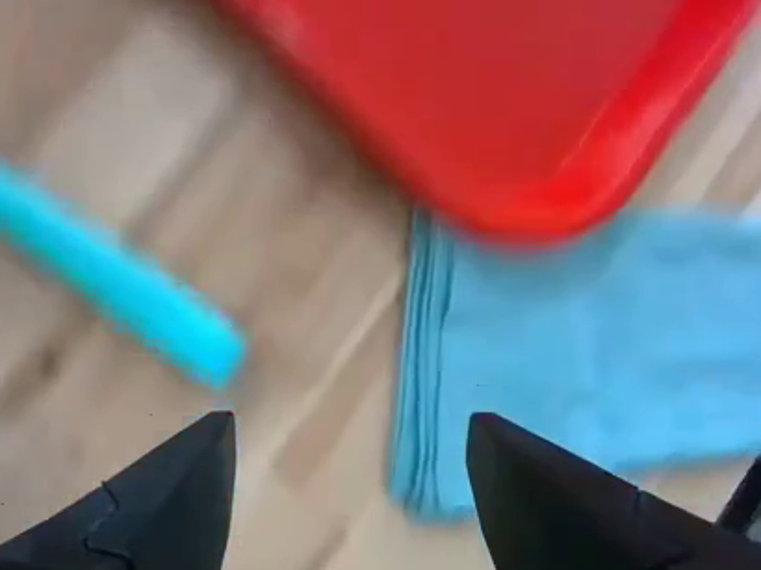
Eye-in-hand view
camera-relative depth of the folded teal napkin seen at [617, 351] versus the teal-handled spoon seen at [62, 242]: closer or farther?
Farther
The teal-handled spoon seen at [62, 242] doesn't move. Which direction in the frame, up or down, does the folded teal napkin seen at [617, 351] have to travel to reach it?
Up
Does the teal-handled spoon seen at [62, 242] have to shift right to be in line with the gripper, which stays put? Return a boolean.
True
Taking the folded teal napkin seen at [617, 351] as the fixed target, in which direction, right or left, must the teal-handled spoon seen at [62, 242] travel within the frame?
Right
